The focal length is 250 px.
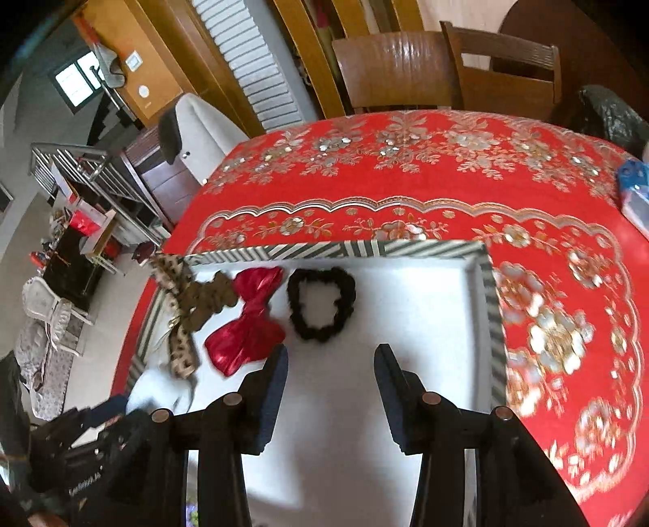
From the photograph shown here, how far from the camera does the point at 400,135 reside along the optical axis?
30.5 centimetres

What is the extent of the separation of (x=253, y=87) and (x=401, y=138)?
2.575ft

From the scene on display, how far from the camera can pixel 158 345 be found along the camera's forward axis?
0.699 feet

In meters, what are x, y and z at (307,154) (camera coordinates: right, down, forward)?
(-0.031, -0.203, 0.343)

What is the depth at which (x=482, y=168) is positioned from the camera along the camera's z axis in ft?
0.763

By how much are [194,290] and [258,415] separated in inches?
8.17

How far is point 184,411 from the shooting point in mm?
190

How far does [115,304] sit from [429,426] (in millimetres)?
2663

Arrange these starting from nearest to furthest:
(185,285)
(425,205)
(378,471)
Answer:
(378,471) < (425,205) < (185,285)

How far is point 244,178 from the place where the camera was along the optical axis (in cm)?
36.7

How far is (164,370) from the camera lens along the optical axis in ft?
0.619

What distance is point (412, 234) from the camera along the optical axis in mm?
218

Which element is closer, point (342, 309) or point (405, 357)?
point (405, 357)

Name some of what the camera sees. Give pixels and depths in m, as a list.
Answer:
- white striped-rim tray (410, 248): 0.175 m

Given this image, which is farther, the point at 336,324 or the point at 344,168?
the point at 344,168

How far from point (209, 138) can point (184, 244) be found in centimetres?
48.6

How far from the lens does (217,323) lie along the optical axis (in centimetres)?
23.3

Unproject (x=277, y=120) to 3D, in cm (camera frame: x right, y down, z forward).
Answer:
(-20.2, -68.0, 84.0)
